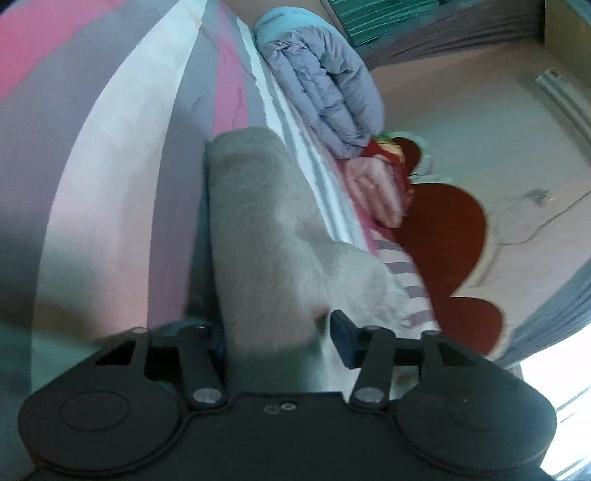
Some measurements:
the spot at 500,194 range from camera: 116.3 cm
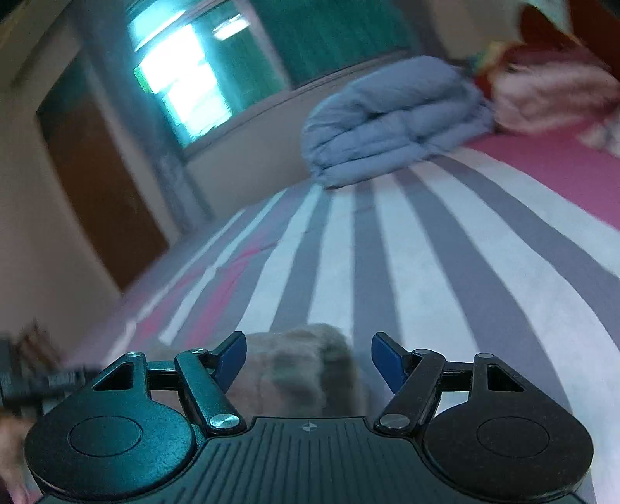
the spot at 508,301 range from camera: 19.7 cm
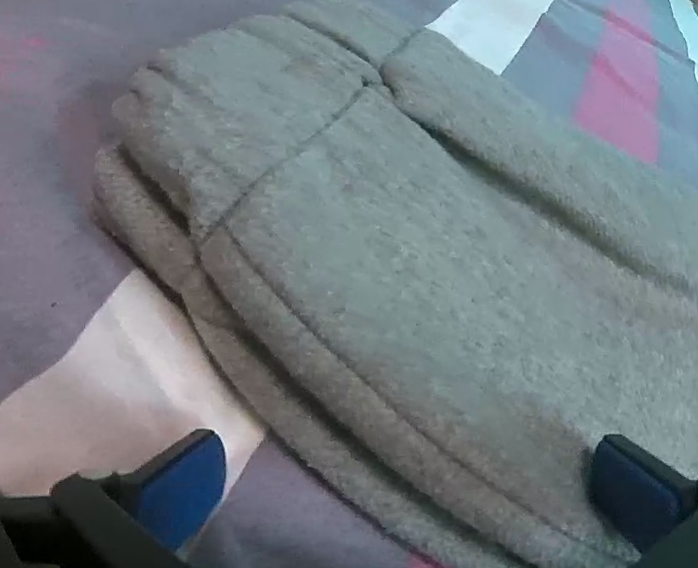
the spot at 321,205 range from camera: 14.9 cm
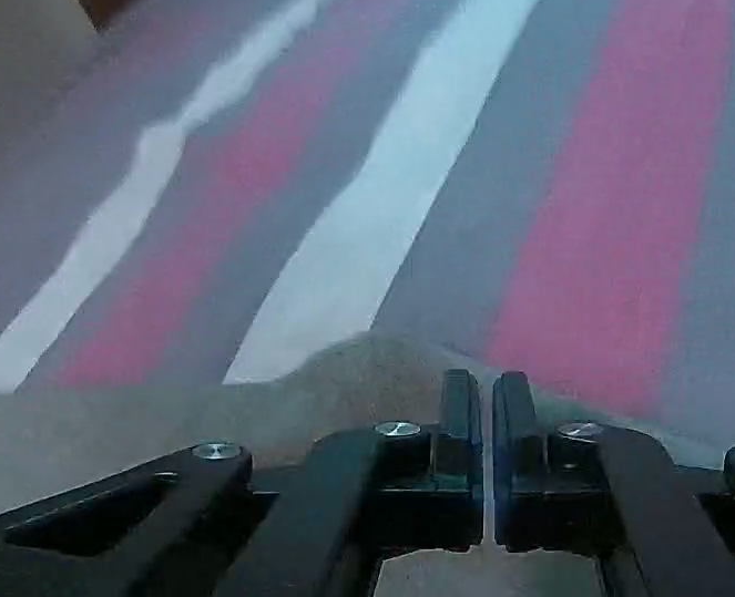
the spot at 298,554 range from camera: 7.2 cm
